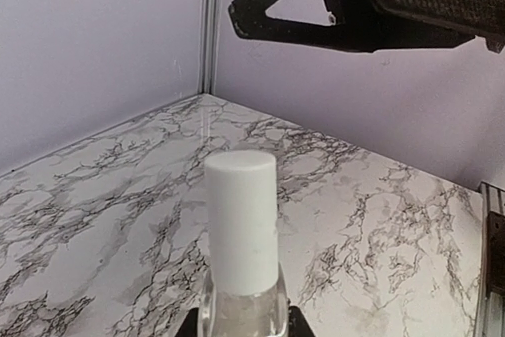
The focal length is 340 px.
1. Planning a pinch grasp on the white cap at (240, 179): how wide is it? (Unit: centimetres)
Something like 1.4 cm.
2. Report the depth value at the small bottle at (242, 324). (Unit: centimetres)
I'd say 7.1 cm.
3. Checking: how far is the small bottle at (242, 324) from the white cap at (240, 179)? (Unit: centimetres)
Straight line: 3.5 cm.
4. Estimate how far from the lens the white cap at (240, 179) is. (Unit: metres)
It's about 0.066 m away.
